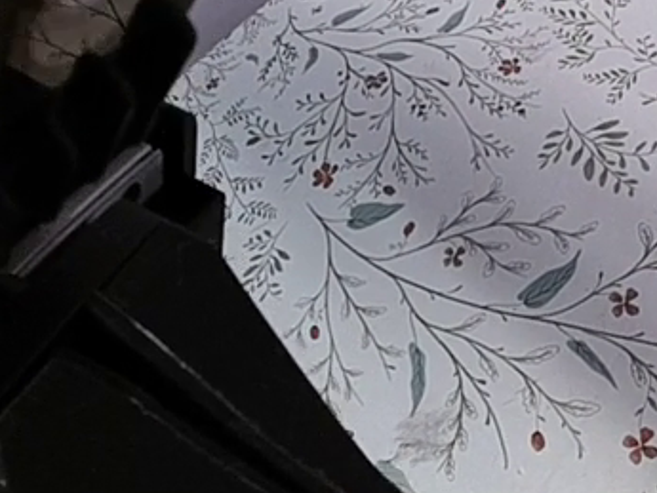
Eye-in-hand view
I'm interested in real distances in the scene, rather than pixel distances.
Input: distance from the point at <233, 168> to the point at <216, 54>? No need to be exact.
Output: 16 cm.
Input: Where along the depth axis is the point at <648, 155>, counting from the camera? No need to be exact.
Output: 28 cm.
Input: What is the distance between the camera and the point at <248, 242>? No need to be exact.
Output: 39 cm.
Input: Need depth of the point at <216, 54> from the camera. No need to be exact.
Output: 54 cm.
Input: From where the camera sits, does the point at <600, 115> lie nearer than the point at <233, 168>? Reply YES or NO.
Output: YES.
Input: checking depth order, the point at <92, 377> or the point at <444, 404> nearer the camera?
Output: The point at <92, 377>.
